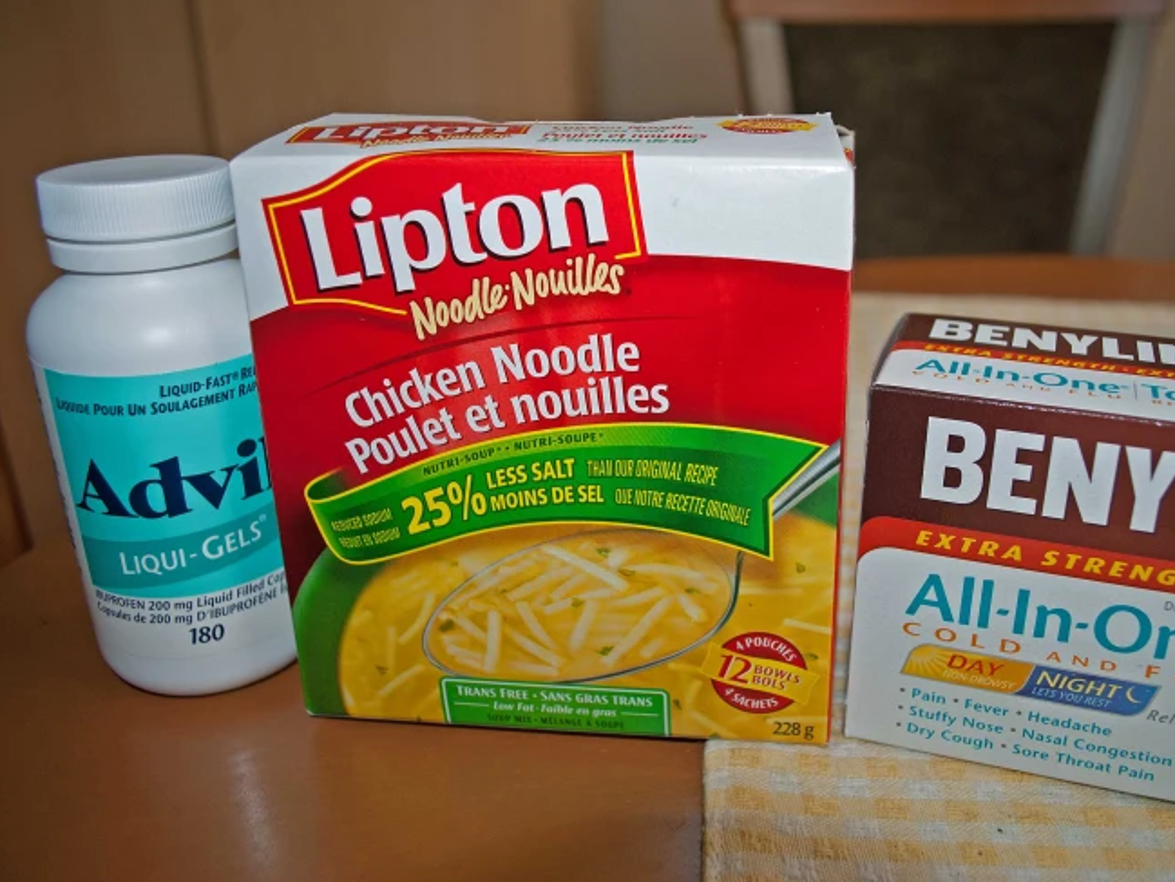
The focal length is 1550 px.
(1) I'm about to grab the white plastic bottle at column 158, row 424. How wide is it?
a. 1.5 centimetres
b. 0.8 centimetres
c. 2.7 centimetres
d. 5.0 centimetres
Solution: d
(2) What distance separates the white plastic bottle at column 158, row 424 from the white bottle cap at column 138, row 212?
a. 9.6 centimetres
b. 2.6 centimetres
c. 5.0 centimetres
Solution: c
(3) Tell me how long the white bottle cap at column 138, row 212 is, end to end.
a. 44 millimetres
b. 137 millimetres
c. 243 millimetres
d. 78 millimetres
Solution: a
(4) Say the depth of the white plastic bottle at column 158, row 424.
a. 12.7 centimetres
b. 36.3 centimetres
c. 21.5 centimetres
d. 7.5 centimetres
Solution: b
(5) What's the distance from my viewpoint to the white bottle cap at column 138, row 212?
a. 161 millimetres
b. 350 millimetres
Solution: b
